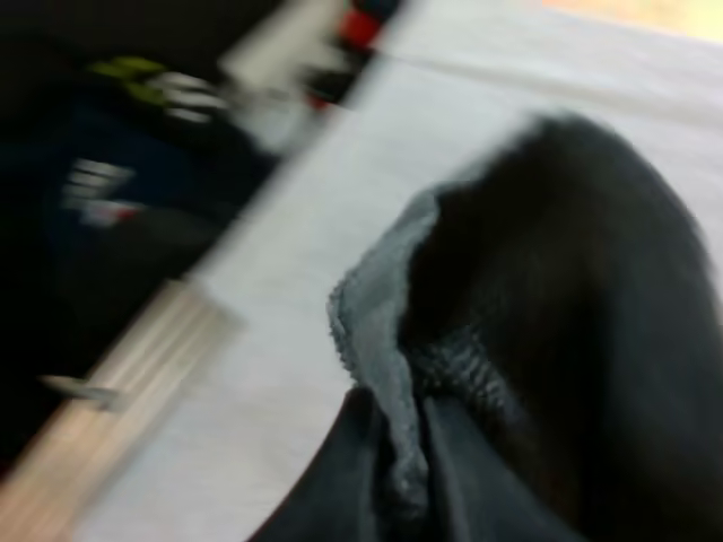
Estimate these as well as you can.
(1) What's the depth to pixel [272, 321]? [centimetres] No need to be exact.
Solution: From the lens, pixel [272, 321] is about 59 cm away.
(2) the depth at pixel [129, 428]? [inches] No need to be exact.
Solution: From the viewpoint of this photo, pixel [129, 428] is 23 in away.
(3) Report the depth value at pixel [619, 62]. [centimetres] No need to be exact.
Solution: The distance from the camera to pixel [619, 62] is 59 cm.
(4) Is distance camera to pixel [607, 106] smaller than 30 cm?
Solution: No.
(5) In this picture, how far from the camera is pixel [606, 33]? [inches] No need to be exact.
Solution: Seen from the camera, pixel [606, 33] lies at a depth of 24 in.
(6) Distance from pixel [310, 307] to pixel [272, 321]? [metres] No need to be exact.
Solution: Between pixel [272, 321] and pixel [310, 307], the distance is 0.04 m.
